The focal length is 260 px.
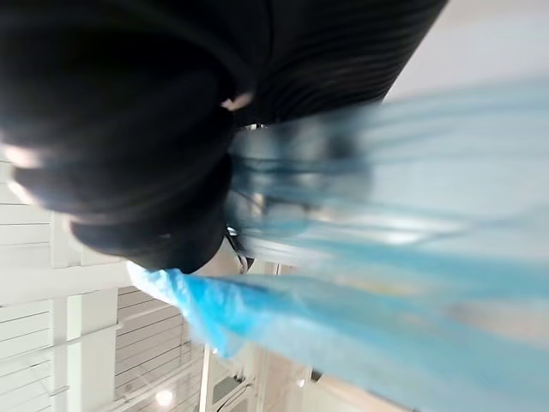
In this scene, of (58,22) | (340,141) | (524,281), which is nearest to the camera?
(58,22)

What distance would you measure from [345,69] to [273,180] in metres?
0.050

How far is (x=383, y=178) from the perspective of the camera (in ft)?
0.404

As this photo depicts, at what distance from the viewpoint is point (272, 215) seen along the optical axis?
116 millimetres

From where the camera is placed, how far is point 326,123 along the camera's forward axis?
10.3cm

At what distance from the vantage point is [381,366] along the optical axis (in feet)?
0.471

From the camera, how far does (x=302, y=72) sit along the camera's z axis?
0.065 metres

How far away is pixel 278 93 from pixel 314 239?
0.070 metres

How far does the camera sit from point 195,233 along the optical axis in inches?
2.71

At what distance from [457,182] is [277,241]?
10.5 centimetres

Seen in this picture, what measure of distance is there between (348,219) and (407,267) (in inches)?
2.10

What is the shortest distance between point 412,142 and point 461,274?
87 millimetres

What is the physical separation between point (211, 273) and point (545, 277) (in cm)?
19.7

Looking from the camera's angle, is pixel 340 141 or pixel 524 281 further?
pixel 524 281

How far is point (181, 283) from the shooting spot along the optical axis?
0.318ft

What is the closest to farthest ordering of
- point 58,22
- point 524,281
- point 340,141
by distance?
point 58,22 < point 340,141 < point 524,281

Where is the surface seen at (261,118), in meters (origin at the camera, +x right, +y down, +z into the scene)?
(-0.002, -0.029, 0.075)

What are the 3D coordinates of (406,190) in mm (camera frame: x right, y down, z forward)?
(69, -13, 129)

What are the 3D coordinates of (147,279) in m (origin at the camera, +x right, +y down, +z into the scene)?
(-0.042, 0.022, 0.092)

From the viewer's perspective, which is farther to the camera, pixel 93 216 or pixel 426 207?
pixel 426 207

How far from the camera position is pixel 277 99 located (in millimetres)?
72

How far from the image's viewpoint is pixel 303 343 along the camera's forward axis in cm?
13.5

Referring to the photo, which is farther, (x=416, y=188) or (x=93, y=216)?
(x=416, y=188)
